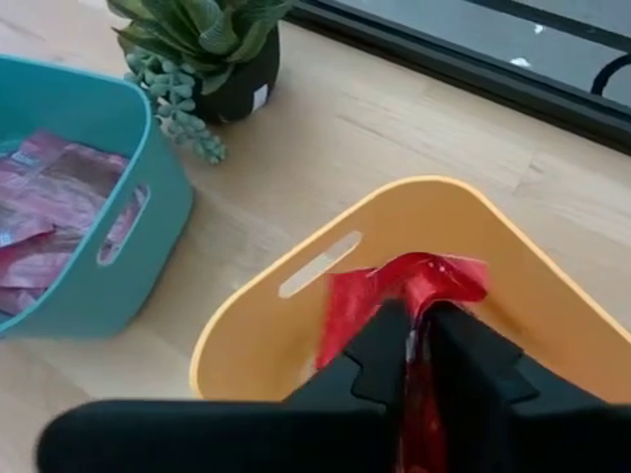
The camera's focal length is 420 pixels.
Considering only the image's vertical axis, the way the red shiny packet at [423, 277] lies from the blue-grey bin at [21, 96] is down.
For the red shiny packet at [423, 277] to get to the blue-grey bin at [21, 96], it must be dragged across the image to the left.
